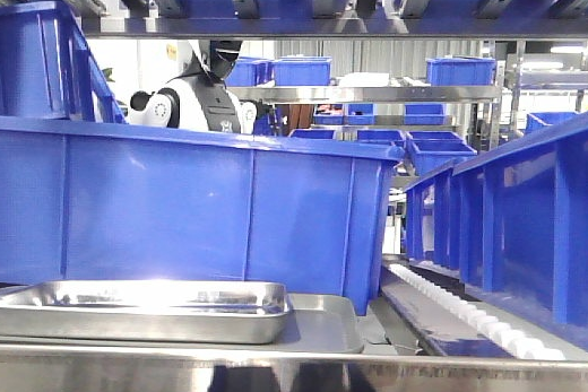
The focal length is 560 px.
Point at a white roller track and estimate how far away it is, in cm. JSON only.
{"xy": [518, 345], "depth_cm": 40.0}
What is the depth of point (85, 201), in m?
0.568
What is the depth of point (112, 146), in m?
0.560
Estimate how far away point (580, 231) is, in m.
0.424
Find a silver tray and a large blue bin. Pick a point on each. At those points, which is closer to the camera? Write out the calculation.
Silver tray: pixel (191, 314), depth ≈ 36.9 cm
Large blue bin: pixel (63, 200), depth ≈ 56.7 cm
Depths: 36.9 < 56.7
Closer: silver tray
